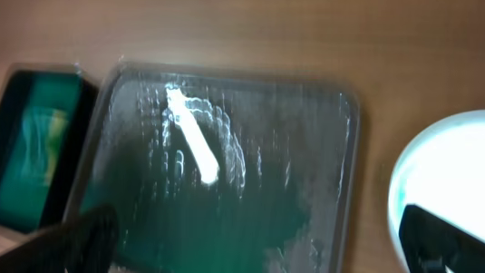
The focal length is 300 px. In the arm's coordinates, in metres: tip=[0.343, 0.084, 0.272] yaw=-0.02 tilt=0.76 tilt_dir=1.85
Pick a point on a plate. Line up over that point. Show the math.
Plate: pixel (480, 177)
Going straight down, the gripper lands at: (322, 202)
Error right in the image ≈ 0.168 m
Error up in the image ≈ 0.026 m
Image right, in the arm's axes = (cos(yaw), sin(yaw)) = (cos(-0.02), sin(-0.02)) = (1.000, -0.020)
Image up, in the arm's axes = (-sin(yaw), cos(yaw)) = (0.020, 1.000)
Move = error right × image right + error up × image up = 0.168 × (1.000, -0.020) + 0.026 × (0.020, 1.000) = (0.169, 0.023) m
New position = tip + move = (0.343, 0.084) + (0.169, 0.023) = (0.512, 0.107) m
Distance to move = √(0.169² + 0.023²) = 0.171 m
Lined up to begin with (within 0.02 m)? 0.171 ≥ 0.02, so no
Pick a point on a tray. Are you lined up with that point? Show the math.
Tray: pixel (235, 155)
Going straight down, the gripper lands at: (322, 202)
Error right in the image ≈ -0.112 m
Error up in the image ≈ 0.060 m
Image right, in the arm's axes = (cos(yaw), sin(yaw)) = (cos(-0.02), sin(-0.02)) = (1.000, -0.020)
Image up, in the arm's axes = (-sin(yaw), cos(yaw)) = (0.020, 1.000)
Move = error right × image right + error up × image up = -0.112 × (1.000, -0.020) + 0.060 × (0.020, 1.000) = (-0.111, 0.062) m
New position = tip + move = (0.343, 0.084) + (-0.111, 0.062) = (0.232, 0.146) m
Distance to move = √((-0.111)² + 0.062²) = 0.127 m
Lined up (within 0.02 m)? 0.127 ≥ 0.02, so no
